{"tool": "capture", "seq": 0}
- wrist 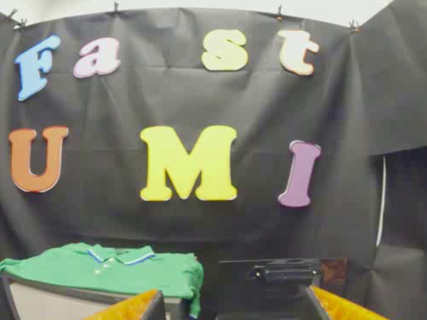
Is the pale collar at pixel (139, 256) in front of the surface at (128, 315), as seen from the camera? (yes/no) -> no
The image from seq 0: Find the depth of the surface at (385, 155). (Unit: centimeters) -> 93.3 centimeters
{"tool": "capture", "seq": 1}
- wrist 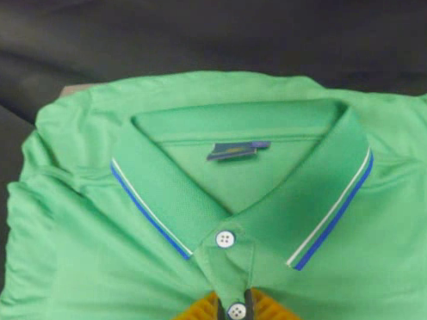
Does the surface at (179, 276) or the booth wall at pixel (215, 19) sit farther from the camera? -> the booth wall at pixel (215, 19)
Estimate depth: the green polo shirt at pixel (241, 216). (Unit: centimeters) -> 14.4 centimeters
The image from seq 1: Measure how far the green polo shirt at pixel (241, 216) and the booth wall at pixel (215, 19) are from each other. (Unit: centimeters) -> 49.7 centimeters
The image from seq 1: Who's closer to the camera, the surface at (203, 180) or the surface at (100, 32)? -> the surface at (203, 180)
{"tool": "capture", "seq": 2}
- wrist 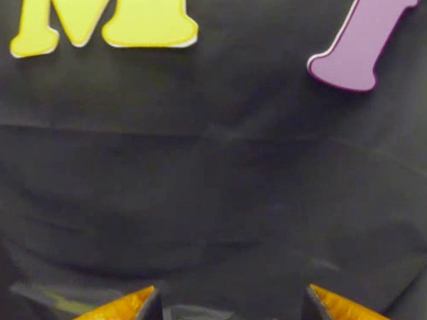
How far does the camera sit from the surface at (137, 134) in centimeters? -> 49.8 centimeters
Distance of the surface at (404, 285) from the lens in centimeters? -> 47.4 centimeters
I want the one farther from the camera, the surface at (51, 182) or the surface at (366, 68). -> the surface at (51, 182)
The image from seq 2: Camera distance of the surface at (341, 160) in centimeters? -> 49.6 centimeters
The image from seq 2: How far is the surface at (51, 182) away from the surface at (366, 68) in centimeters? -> 69.8 centimeters
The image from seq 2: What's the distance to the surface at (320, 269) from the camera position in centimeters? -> 60.3 centimeters
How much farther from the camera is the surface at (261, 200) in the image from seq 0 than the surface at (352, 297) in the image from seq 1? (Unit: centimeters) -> 91.7 centimeters
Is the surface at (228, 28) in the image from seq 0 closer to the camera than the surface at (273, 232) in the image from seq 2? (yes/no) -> no
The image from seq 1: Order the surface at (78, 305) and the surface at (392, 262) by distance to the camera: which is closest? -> the surface at (392, 262)
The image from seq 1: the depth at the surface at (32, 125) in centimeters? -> 77.8 centimeters
